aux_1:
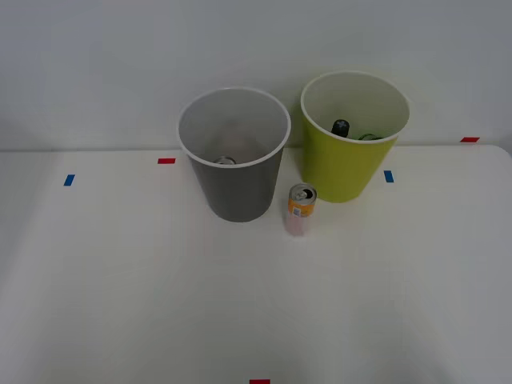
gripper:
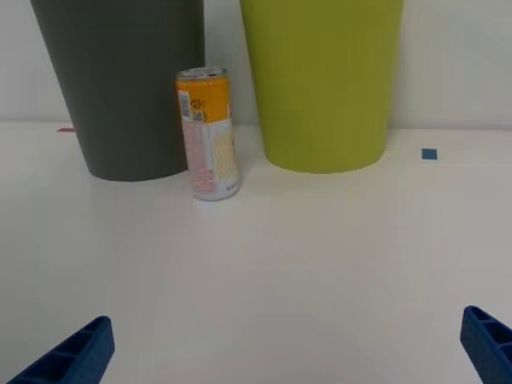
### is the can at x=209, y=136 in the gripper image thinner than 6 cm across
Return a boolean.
True

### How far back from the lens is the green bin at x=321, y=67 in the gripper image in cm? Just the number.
50.9

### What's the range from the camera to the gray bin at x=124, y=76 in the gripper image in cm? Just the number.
50.9

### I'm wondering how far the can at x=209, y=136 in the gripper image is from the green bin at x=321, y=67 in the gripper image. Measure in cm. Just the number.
14.1

